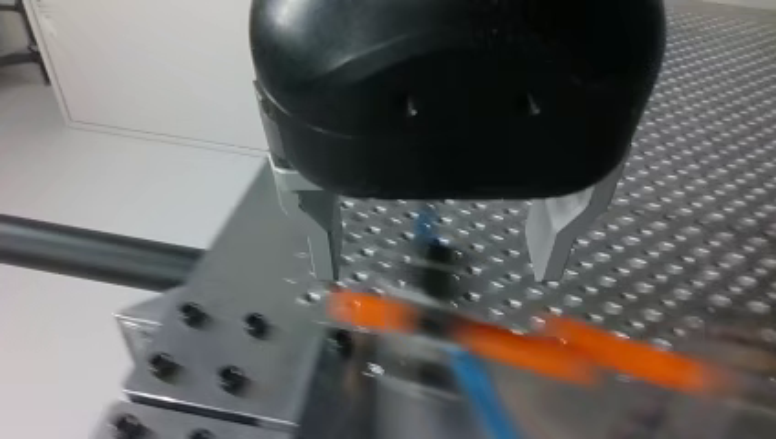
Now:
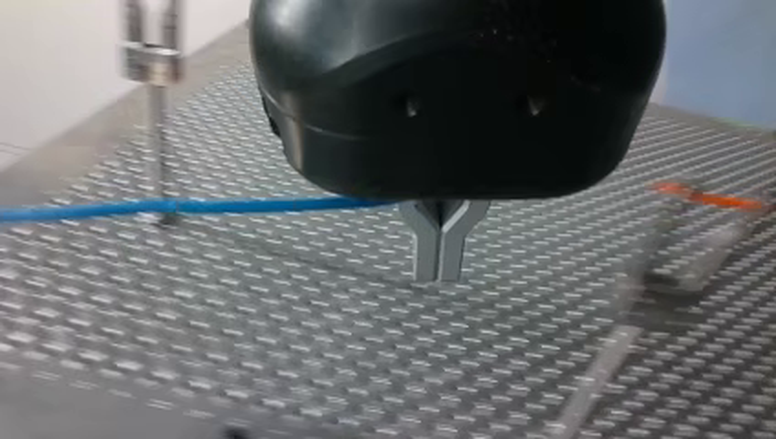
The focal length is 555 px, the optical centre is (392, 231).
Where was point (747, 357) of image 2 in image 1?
out of view
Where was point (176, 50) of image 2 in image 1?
out of view
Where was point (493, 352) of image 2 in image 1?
out of view
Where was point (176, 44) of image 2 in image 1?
out of view
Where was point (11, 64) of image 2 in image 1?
[106, 43]
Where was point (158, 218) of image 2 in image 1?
hidden
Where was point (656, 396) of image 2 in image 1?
out of view
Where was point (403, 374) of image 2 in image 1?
out of view
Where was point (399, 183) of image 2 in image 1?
on the gripper
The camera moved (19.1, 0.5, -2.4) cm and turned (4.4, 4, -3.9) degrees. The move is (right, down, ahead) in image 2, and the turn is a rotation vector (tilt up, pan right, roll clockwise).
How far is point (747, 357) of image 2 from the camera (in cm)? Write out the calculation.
In image 1: out of view, so can't triangulate
Depth by eye ≈ 38.7 cm
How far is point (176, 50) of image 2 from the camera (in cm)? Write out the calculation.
In image 1: out of view, so can't triangulate
Depth by eye ≈ 32.7 cm
